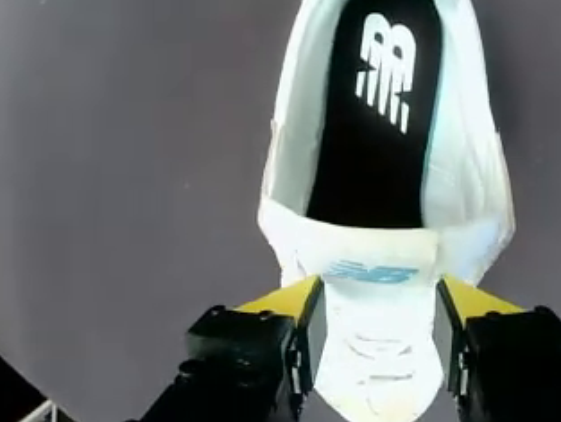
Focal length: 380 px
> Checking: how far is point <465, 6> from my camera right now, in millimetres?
111 millimetres
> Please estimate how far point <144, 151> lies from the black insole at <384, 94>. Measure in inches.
7.5 inches
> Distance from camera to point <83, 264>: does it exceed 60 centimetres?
No
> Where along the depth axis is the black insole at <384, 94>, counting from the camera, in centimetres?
17.7 centimetres
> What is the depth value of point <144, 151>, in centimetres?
28.0 centimetres
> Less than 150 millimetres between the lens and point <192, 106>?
No
